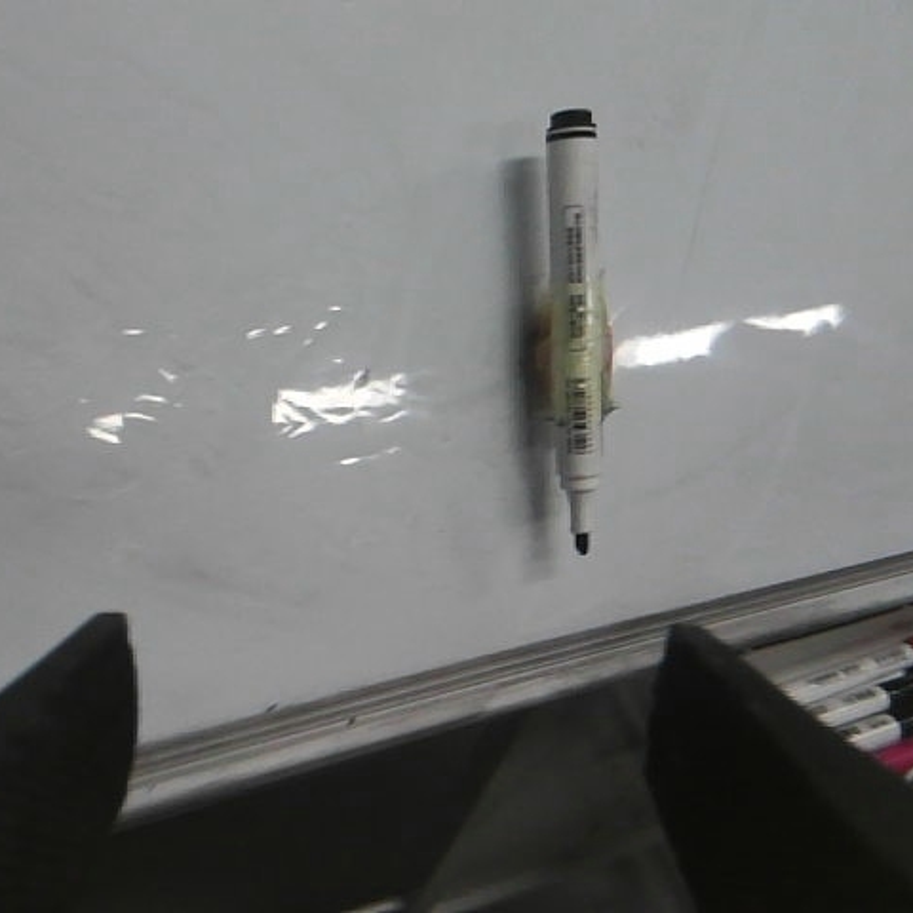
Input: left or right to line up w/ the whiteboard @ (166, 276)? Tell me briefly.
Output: Confirmed: left.
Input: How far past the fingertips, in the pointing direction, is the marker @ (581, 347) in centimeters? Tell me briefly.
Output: 17.0 cm forward.
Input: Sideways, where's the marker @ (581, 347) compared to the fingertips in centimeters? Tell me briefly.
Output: Roughly 5.6 cm right for the marker @ (581, 347).
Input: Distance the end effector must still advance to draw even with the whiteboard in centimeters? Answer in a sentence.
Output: The whiteboard is 15.1 cm ahead.
